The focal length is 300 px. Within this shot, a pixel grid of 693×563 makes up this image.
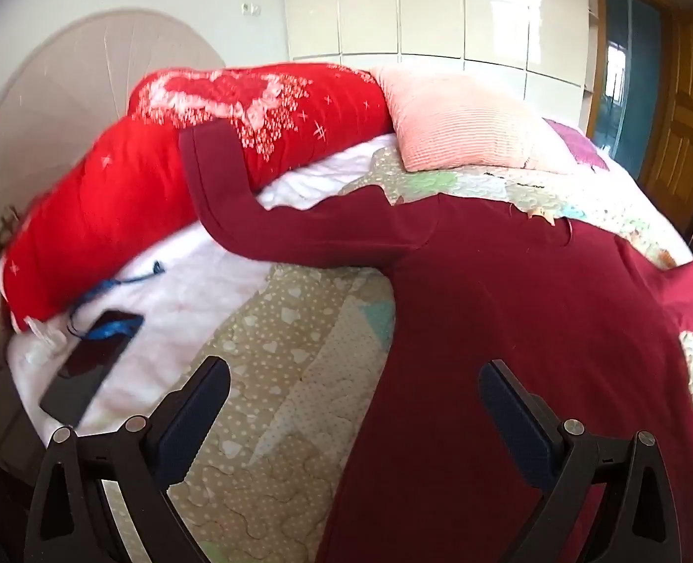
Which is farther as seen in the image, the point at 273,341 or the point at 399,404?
the point at 273,341

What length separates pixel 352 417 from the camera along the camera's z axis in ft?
0.645

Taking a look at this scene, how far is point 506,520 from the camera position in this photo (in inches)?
4.81

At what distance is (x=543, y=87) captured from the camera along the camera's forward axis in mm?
1361

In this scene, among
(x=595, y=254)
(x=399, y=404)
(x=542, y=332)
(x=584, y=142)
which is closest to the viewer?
(x=399, y=404)

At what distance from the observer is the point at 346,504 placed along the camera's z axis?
0.469 ft

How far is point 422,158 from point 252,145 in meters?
0.277

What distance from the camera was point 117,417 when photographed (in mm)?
184

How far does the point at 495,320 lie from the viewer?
24.4cm

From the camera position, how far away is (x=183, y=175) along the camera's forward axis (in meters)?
0.332

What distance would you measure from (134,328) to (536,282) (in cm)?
43.2

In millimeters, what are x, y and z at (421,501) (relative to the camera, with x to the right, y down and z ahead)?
(43, 129, 141)

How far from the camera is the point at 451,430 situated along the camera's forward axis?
175 millimetres

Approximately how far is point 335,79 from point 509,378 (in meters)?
0.662

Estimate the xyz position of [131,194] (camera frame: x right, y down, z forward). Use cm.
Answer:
(-25.9, -10.4, 29.1)

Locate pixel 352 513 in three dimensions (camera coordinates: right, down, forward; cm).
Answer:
(0.3, 13.3, 13.8)

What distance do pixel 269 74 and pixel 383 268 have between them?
1.650ft

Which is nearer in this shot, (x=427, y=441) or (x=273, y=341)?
(x=427, y=441)

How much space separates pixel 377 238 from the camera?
1.067 ft

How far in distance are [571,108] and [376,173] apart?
1.932 meters

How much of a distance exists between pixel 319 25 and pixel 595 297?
2305mm

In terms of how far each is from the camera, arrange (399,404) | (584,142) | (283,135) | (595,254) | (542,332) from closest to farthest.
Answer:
(399,404) < (542,332) < (595,254) < (283,135) < (584,142)

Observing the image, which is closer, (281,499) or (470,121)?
(281,499)
